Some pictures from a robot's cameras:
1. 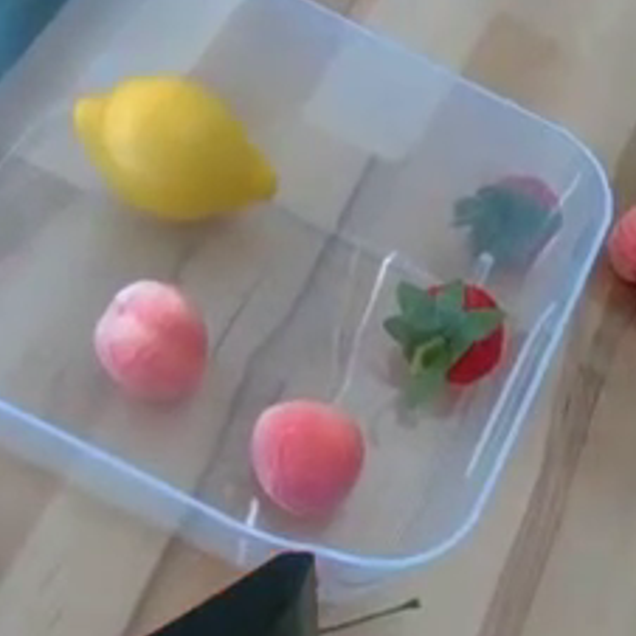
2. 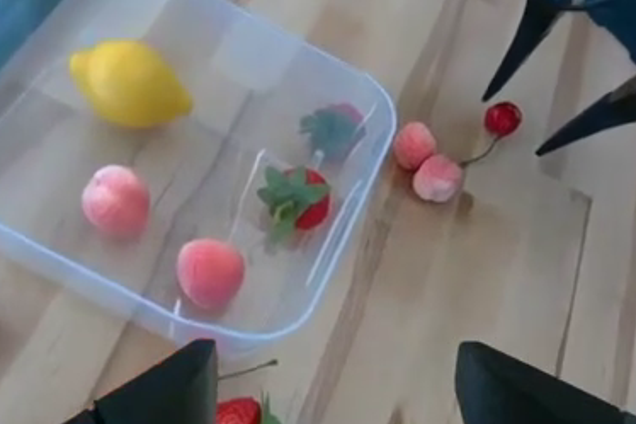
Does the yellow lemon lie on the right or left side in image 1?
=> left
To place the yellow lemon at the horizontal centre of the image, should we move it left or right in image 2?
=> right
